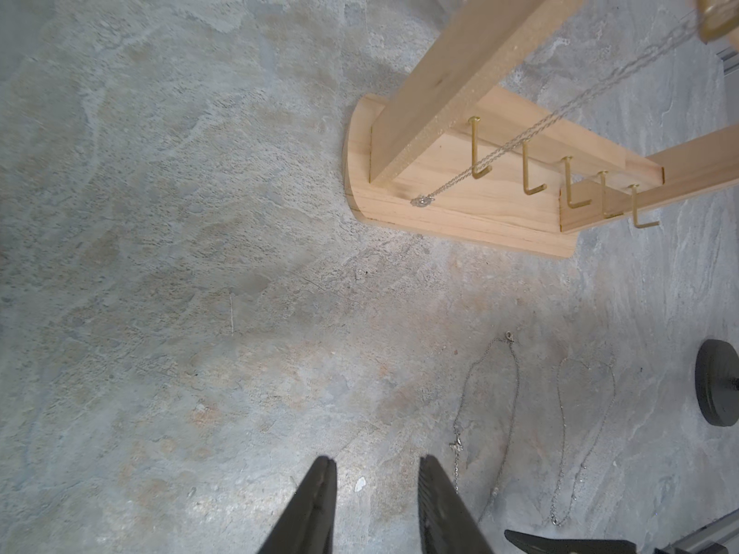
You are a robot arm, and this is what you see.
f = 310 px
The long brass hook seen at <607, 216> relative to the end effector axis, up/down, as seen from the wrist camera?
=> 2.9 centimeters up
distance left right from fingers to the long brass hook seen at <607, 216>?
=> 17.4 centimeters right
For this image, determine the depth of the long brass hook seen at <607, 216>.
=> Roughly 23.4 centimeters
